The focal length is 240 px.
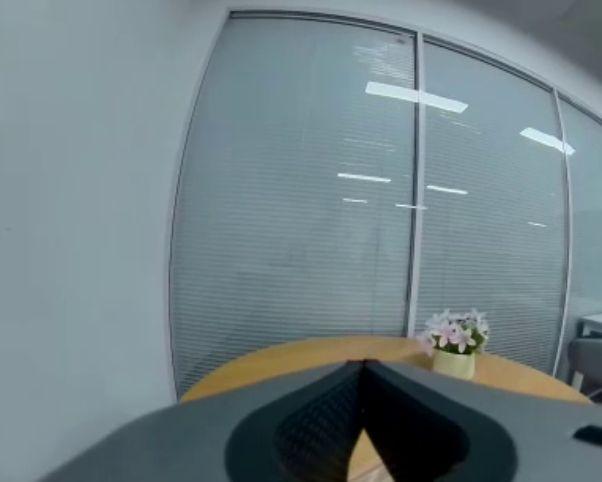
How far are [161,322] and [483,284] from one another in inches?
59.14

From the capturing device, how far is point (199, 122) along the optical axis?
1033 millimetres

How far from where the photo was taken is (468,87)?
37.51 inches

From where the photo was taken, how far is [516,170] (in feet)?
3.020

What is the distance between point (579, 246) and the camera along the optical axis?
0.860 metres

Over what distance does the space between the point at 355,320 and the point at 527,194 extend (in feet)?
3.793

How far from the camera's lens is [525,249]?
35.63 inches

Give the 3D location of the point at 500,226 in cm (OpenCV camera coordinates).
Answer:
(98.3, -8.5, 92.3)

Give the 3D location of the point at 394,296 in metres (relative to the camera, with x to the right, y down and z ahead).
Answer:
(0.401, 0.247, 0.958)

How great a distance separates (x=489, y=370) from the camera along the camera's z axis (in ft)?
1.674

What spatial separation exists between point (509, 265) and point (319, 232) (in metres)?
0.993

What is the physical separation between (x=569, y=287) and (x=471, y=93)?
132.8 centimetres

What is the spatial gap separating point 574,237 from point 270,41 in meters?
2.095

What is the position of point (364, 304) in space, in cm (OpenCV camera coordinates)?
(26.5, 27.5, 96.5)

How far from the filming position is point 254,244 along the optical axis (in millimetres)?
1001

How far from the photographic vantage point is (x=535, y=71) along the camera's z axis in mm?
898

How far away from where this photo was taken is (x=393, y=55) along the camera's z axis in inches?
38.85

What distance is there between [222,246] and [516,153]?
5.125ft
